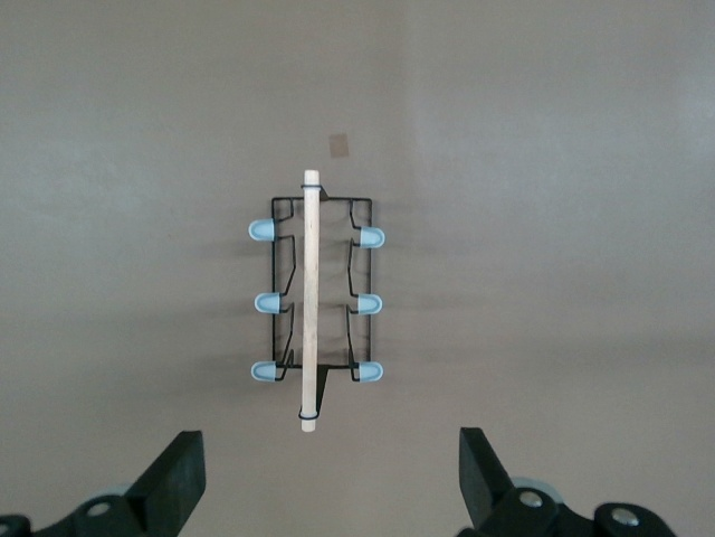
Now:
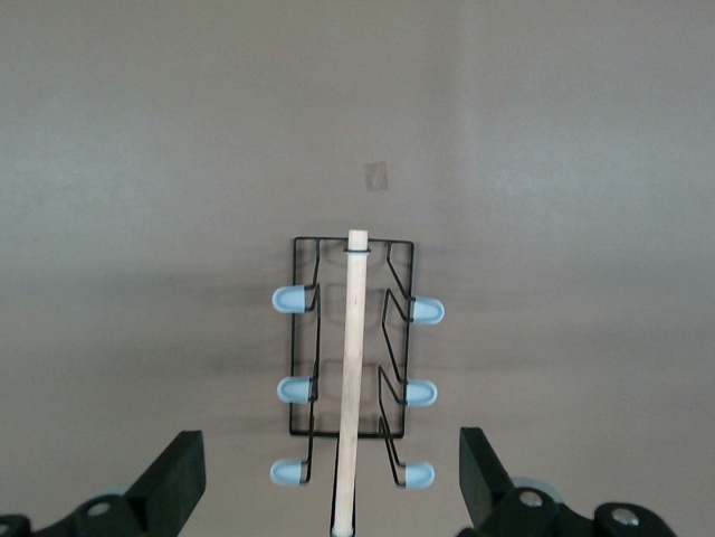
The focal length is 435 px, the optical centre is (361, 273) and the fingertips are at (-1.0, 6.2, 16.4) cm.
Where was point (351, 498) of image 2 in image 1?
[314, 385]
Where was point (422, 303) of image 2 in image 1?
[367, 231]
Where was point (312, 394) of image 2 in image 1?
[282, 307]
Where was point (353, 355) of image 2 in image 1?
[310, 268]
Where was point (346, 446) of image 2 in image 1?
[308, 342]
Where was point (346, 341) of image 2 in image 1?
[305, 257]
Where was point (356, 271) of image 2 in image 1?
[311, 202]
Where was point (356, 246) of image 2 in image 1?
[310, 182]
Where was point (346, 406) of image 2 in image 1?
[307, 309]
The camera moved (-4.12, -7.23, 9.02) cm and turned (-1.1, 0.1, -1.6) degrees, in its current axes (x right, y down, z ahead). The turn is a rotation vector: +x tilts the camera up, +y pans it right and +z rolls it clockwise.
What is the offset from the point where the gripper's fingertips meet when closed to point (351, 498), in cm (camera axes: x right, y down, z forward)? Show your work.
Same point in image 1: (314, 385)
Lens distortion: small
Without the rotation = (314, 385) rotated by (1.1, -0.1, 1.6) degrees = (310, 375)
Parallax in y = 375 - 498 = -123 px
Pixels from centre = 375 - 273 = 102 px
Depth = (focal length × move down - pixels from centre × move ahead) / parallax = (435 × (-7.23) - 102 × 9.02) / (-123) = (-3145.05 - 920.04) / (-123) = -4065.09 / (-123) = 33.0 cm
Right of the camera ≈ -0.7 cm
Down from the camera ≈ 17.2 cm
From the fingertips = (right, down, depth) - fingertips = (-0.7, 17.2, 33.0) - (-1.0, 6.2, 16.4) = (0.3, 11.0, 16.6) cm
Would closing now pinch that exact spot? no
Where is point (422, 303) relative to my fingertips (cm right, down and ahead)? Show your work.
Same point in image 1: (367, 231)
Lens distortion: small
Without the rotation = (367, 231) rotated by (1.1, -0.1, 1.6) degrees = (368, 223)
Parallax in y = 223 - 303 = -80 px
Pixels from centre = 223 - 273 = -50 px
Depth = (focal length × move down - pixels from centre × move ahead) / parallax = (435 × (-7.23) - (-50) × 9.02) / (-80) = (-3145.05 - (-451)) / (-80) = -2694.05 / (-80) = 33.7 cm
Right of the camera = (x - centre x) × depth / focal length = (422 - 361) × 33.7 / 435 = 4.7 cm
Down from the camera = (y - centre y) × depth / focal length = (303 - 273) × 33.7 / 435 = 2.3 cm
From the fingertips = (right, down, depth) - fingertips = (4.7, 2.3, 33.7) - (-1.0, 6.2, 16.4) = (5.7, -3.9, 17.3) cm
Would closing now pinch that exact spot? no
